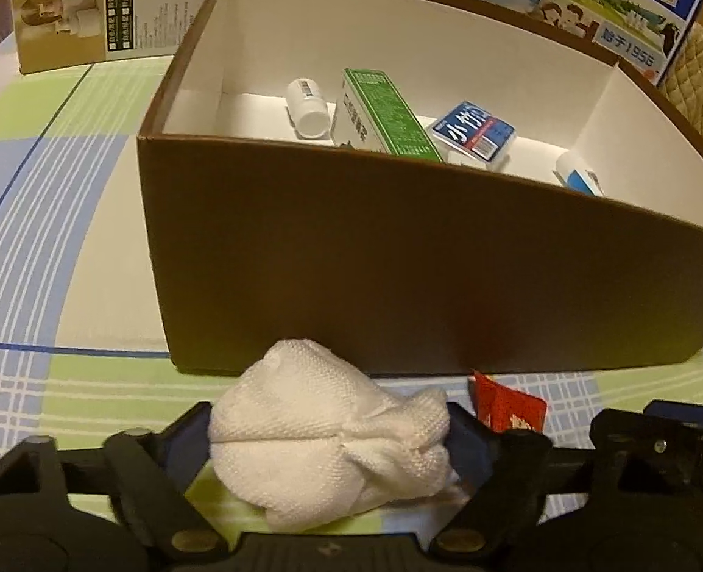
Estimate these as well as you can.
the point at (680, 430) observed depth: 5.1 inches.
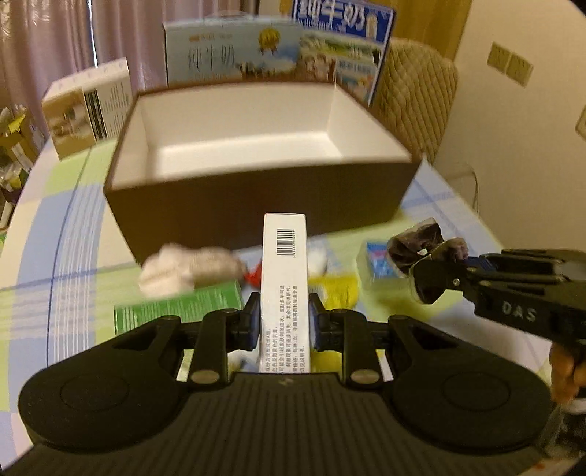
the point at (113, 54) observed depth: 36.6 inches.
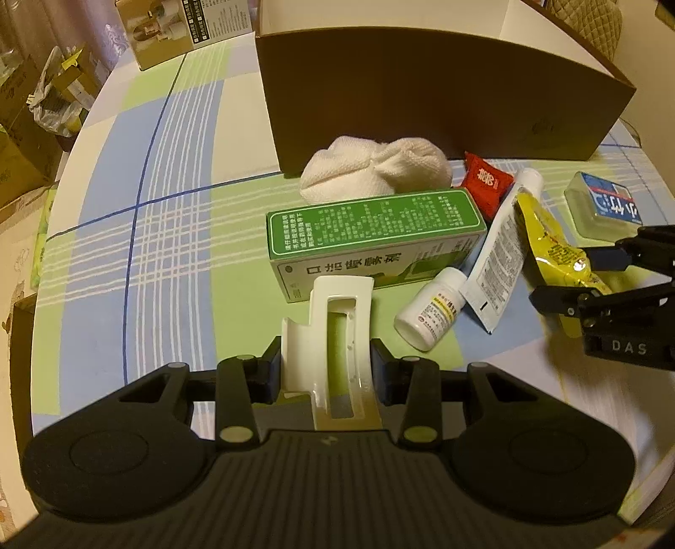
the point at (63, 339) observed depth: 7.2 inches.
